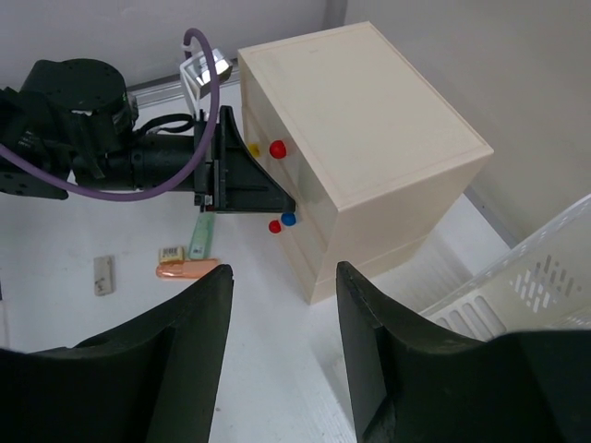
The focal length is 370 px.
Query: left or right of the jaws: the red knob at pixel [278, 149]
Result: Left.
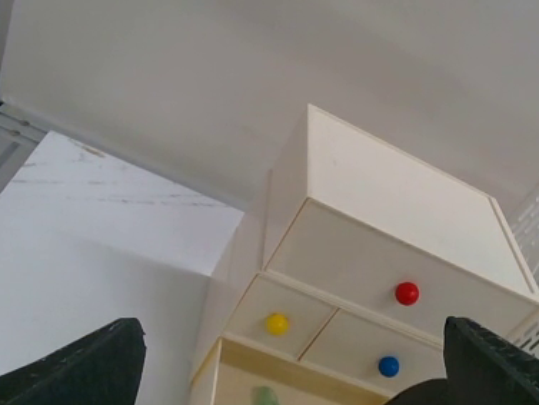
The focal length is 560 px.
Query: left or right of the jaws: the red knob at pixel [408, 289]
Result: Right.
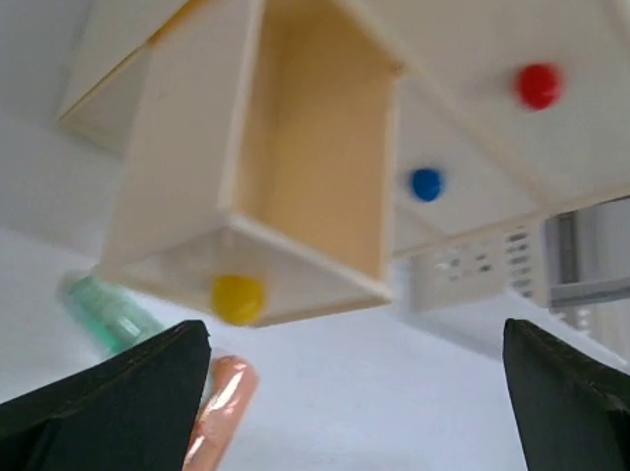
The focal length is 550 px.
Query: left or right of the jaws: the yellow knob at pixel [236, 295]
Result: Left.
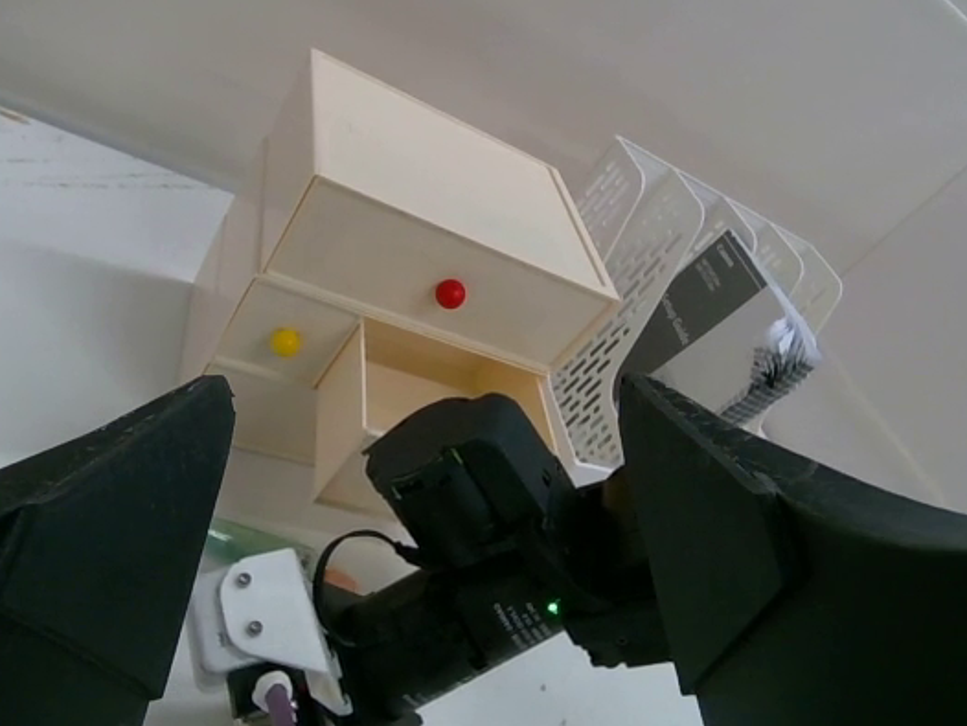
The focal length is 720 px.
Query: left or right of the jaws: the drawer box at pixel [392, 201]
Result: Left.
